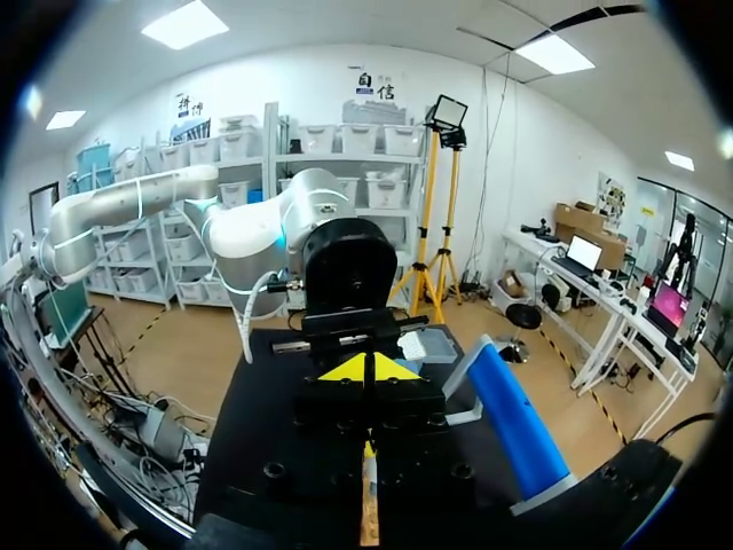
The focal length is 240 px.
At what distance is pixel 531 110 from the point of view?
195.9cm

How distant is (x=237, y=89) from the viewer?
1.642 m

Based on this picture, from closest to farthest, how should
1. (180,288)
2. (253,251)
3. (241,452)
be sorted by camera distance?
(253,251) → (241,452) → (180,288)

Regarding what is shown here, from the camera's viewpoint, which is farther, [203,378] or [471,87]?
[471,87]

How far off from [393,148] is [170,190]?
155.1cm

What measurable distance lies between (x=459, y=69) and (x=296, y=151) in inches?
75.21

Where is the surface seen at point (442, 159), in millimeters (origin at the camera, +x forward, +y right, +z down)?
(2142, 698, -1067)

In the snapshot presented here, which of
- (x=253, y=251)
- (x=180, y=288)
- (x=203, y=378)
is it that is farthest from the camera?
(x=180, y=288)

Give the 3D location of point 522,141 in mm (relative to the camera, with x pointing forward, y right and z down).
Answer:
(2124, 1757, -1474)

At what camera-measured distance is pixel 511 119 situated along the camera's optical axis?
2020mm

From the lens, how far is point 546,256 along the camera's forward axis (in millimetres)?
1678

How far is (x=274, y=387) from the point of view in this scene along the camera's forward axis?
1.782 ft

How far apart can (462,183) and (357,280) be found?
2477 millimetres

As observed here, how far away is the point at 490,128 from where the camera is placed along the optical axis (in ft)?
6.740

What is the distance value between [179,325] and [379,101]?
2868 millimetres

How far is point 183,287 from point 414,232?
2325mm

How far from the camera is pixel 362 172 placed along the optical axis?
204.5cm

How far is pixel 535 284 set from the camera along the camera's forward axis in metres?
2.289

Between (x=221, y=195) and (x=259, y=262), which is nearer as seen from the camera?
(x=259, y=262)

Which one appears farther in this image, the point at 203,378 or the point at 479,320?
the point at 479,320

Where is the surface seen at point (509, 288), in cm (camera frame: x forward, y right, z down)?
(212.8, 136.7, 19.7)

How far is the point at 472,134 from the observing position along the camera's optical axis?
2077 mm

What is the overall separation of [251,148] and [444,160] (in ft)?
5.883
